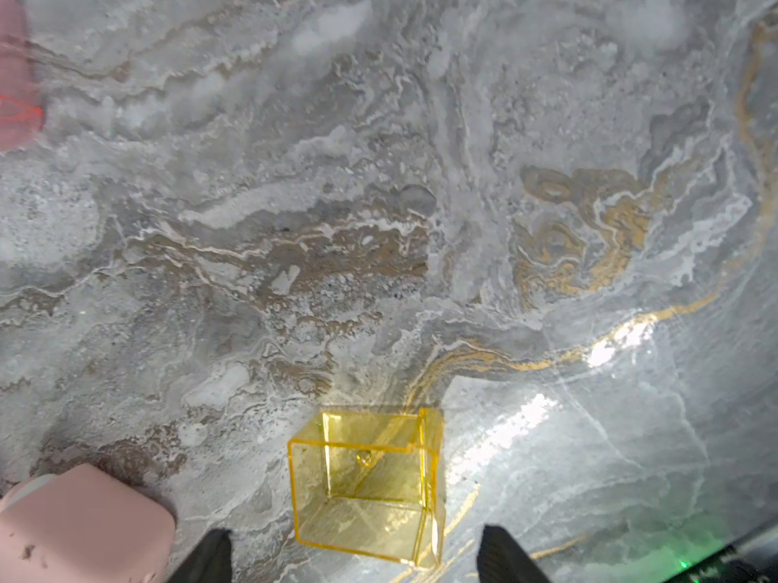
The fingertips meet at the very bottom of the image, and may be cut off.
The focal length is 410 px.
gap fingertips the yellow pencil sharpener: 4 inches
